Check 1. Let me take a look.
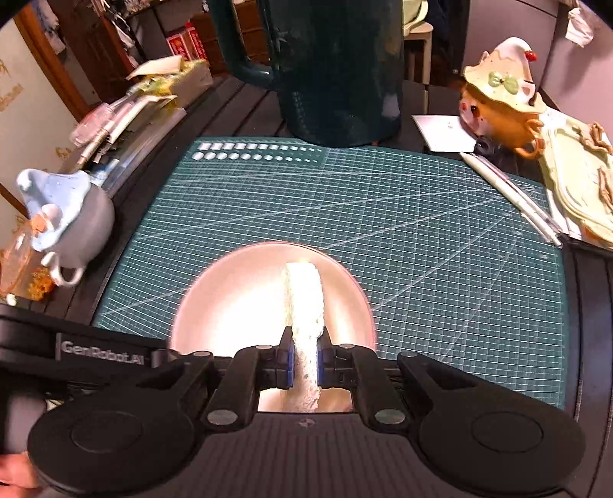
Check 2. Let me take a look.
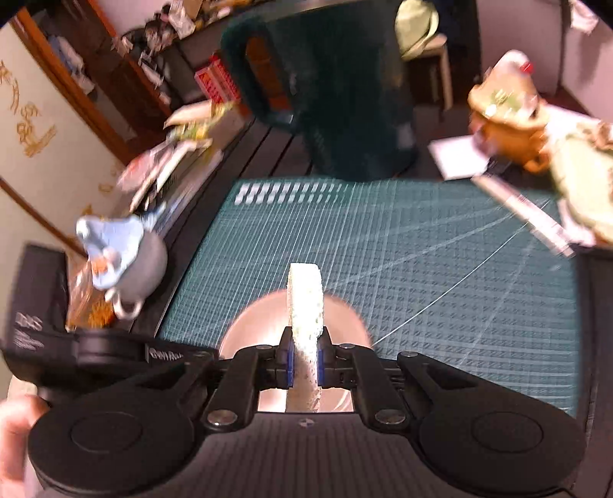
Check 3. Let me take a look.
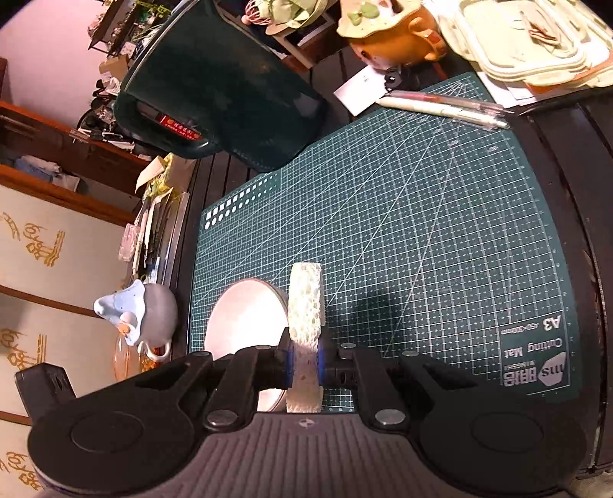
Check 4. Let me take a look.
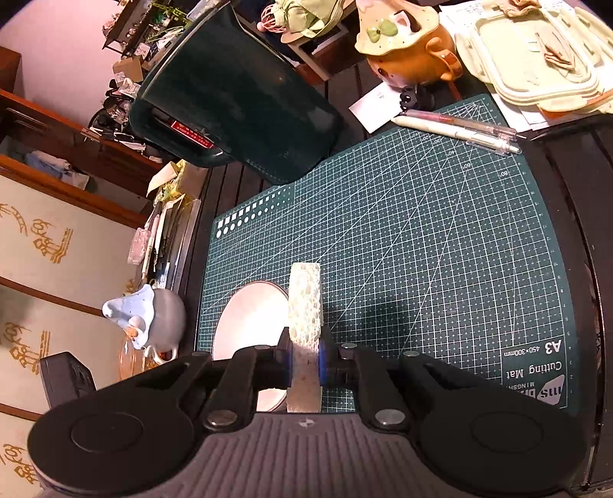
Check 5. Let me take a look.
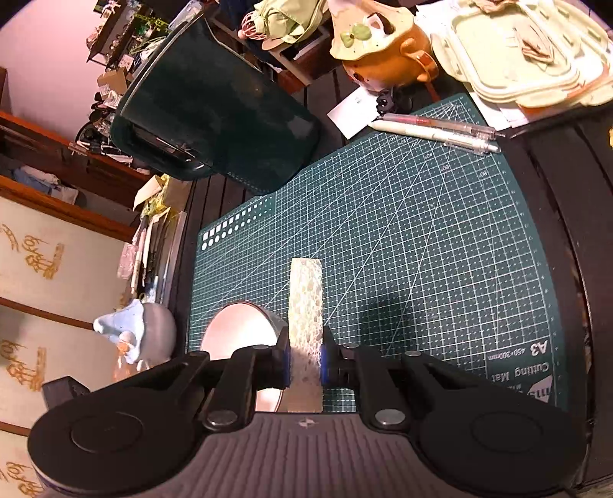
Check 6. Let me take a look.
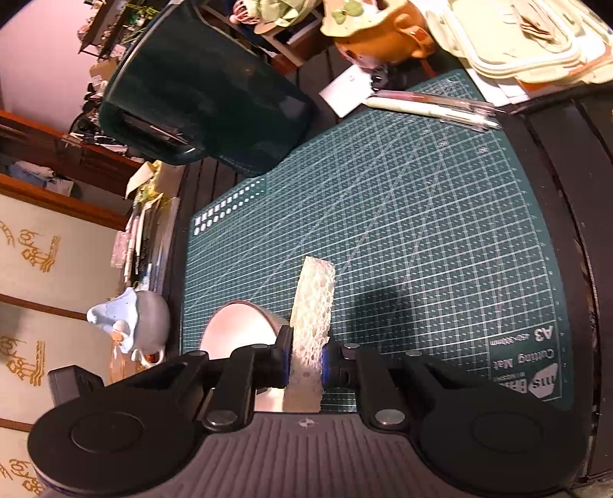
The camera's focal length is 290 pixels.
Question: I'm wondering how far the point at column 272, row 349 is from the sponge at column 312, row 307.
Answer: roughly 1.1 inches

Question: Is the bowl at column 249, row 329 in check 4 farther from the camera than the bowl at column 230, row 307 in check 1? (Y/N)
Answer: Y

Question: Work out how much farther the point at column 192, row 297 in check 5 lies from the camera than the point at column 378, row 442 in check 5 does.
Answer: roughly 14.9 inches

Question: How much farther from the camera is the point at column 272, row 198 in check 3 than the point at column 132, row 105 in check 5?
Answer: 4.9 inches

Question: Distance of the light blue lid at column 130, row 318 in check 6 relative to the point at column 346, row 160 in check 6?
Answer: roughly 14.5 inches

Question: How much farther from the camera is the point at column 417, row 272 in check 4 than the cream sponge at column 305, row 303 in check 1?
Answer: 3.6 inches

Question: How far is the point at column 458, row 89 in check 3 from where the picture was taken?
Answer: roughly 8.1 inches

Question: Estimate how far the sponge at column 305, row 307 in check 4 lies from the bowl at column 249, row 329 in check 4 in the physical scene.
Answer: roughly 5.2 inches

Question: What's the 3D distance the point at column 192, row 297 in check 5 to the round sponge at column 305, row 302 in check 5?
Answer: roughly 14.1 inches

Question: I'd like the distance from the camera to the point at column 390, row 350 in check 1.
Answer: roughly 7.5 inches

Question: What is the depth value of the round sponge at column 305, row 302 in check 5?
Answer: roughly 4.7 inches

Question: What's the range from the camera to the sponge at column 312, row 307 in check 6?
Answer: roughly 4.7 inches

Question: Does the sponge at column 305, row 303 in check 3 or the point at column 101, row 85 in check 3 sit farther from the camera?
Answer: the point at column 101, row 85 in check 3

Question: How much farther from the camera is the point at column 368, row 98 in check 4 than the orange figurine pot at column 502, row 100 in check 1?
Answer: 4.3 inches

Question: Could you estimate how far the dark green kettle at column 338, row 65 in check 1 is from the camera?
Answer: roughly 8.4 inches

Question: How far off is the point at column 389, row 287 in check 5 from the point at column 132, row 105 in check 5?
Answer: roughly 12.1 inches

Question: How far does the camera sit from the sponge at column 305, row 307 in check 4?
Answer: roughly 4.9 inches

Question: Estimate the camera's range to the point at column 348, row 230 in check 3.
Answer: roughly 10.0 inches

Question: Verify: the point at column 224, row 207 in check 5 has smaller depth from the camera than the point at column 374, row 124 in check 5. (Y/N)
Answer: N

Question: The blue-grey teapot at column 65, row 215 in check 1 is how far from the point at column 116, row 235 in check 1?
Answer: roughly 3.2 inches

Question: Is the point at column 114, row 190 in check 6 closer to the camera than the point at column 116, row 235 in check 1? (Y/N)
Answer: N

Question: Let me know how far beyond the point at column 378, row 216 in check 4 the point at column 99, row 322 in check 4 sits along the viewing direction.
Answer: roughly 41.9 inches

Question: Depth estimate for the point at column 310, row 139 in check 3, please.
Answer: roughly 12.6 inches

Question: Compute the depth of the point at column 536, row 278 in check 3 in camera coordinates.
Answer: roughly 5.6 inches

